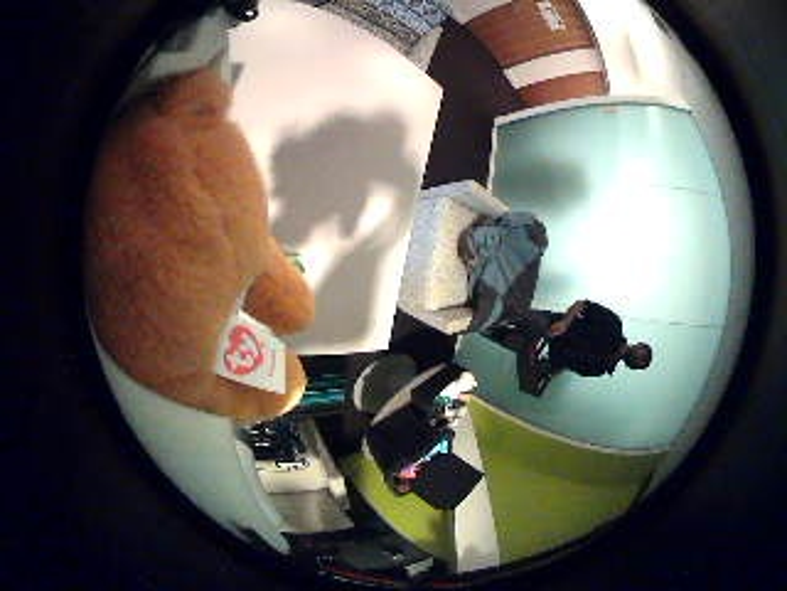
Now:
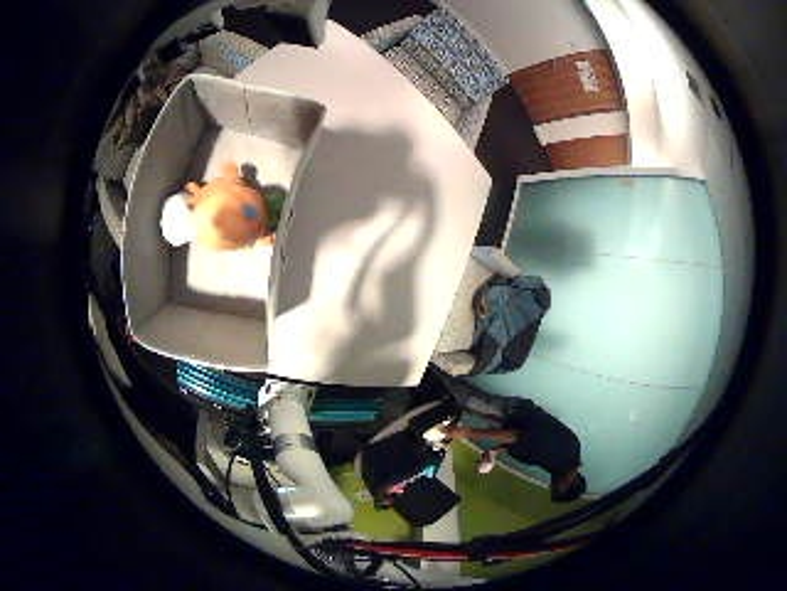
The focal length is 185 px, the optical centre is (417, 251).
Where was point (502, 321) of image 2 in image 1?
[497, 265]
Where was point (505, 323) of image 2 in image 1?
[500, 268]
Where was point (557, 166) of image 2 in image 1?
[532, 103]
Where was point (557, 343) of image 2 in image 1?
[561, 284]
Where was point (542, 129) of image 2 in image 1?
[512, 71]
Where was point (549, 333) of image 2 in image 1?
[551, 275]
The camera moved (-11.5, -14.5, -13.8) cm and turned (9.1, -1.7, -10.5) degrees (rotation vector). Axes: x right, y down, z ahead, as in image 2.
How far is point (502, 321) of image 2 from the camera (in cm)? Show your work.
Same point in image 1: (497, 265)
Lens distortion: too large to triangulate
Estimated depth ≈ 127.5 cm
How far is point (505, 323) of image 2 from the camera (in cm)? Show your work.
Same point in image 1: (500, 268)
Lens distortion: too large to triangulate
Estimated depth ≈ 126.8 cm
